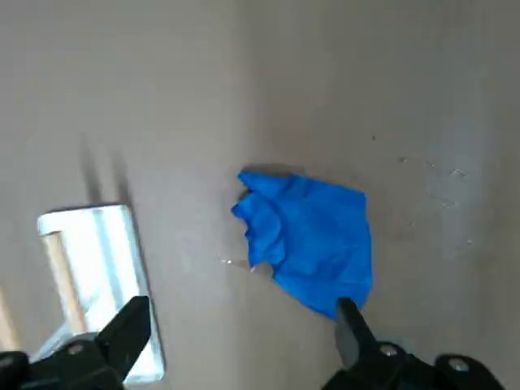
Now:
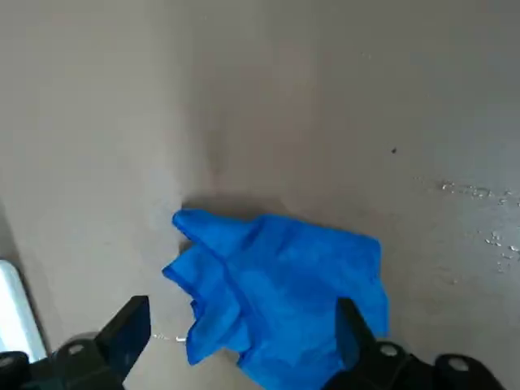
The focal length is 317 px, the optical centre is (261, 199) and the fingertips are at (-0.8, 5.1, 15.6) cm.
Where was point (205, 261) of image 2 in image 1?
[259, 203]
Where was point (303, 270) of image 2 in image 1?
[319, 210]
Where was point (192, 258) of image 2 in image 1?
[251, 201]
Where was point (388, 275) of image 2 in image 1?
[371, 216]
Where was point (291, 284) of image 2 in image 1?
[312, 218]
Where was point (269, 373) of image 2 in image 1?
[294, 281]
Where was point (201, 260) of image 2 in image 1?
[256, 202]
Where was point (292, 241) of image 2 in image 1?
[312, 192]
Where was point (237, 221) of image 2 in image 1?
[278, 178]
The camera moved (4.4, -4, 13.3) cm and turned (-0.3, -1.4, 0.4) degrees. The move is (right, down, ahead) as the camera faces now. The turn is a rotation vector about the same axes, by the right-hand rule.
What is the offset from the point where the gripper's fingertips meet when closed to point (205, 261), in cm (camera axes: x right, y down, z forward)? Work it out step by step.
In image 1: (259, 203)
Lens distortion: small
Corrected for the turn = (259, 203) rotated by (0.3, 1.4, -0.4) degrees = (267, 201)
Shift in x = 267 - 205 = 62 px
Pixels from centre = 267 - 261 = 6 px
Depth = (focal length · move right - pixels from centre · move ahead) / shift = (317 · 4.4 - 6 · 13.3) / 62 = (1394.8 - 79.8) / 62 = 1315 / 62 = 21.2 cm
Right of the camera = (x - centre x) · depth / focal length = (205 - 261) · 21.2 / 317 = -3.7 cm
Down from the camera = (y - centre y) · depth / focal length = (261 - 199) · 21.2 / 317 = 4.1 cm
Offset = (right, down, depth) - fingertips = (-3.7, 4.1, 21.2) - (-0.8, 5.1, 15.6) = (-2.9, -1.0, 5.6) cm
Between the fingers? no
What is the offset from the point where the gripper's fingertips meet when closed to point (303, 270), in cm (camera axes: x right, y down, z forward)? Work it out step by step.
In image 1: (319, 210)
Lens distortion: small
Corrected for the turn = (319, 210) rotated by (0.3, 1.4, -0.4) degrees = (327, 208)
Shift in y = 208 - 270 = -62 px
Pixels from centre = 208 - 199 = 9 px
Depth = (focal length · move down - pixels from centre · move ahead) / shift = (317 · (-4) - 9 · 13.3) / (-62) = (-1268 - 119.7) / (-62) = -1387.7 / (-62) = 22.4 cm
Right of the camera = (x - centre x) · depth / focal length = (303 - 261) · 22.4 / 317 = 3.0 cm
Down from the camera = (y - centre y) · depth / focal length = (270 - 199) · 22.4 / 317 = 5.0 cm
Offset = (right, down, depth) - fingertips = (3.0, 5.0, 22.4) - (-0.8, 5.1, 15.6) = (3.8, -0.1, 6.8) cm
Between the fingers? no
